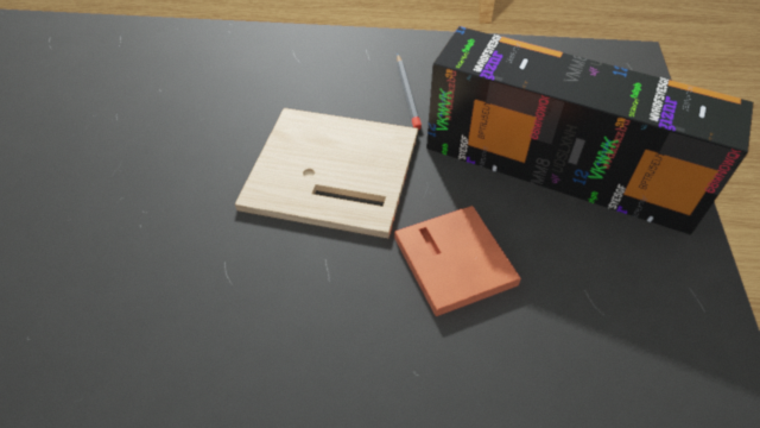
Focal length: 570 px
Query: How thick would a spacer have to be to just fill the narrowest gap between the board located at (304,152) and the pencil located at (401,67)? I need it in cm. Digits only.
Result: 0.5
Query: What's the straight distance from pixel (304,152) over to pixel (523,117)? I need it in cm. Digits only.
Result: 20.8
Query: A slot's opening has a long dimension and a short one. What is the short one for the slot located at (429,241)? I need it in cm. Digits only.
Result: 0.8
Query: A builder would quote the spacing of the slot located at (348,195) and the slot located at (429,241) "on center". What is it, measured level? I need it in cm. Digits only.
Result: 8.9
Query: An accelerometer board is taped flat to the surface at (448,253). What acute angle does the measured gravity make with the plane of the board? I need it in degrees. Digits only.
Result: 90
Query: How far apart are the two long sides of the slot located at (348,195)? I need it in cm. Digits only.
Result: 1.3
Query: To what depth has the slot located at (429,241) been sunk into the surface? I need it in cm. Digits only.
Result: 0.7
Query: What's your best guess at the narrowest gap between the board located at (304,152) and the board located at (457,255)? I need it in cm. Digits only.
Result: 0.6
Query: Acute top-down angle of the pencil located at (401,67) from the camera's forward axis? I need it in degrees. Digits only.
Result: 8
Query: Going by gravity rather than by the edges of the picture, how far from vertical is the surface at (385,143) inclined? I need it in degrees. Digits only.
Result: 90
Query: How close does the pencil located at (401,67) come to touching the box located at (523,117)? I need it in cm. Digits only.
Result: 1.5
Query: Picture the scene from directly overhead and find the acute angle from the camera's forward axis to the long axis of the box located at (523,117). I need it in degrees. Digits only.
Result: 64
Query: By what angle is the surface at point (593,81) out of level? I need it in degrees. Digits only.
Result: 0
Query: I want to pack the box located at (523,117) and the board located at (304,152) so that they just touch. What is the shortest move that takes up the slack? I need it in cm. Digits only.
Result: 1.2
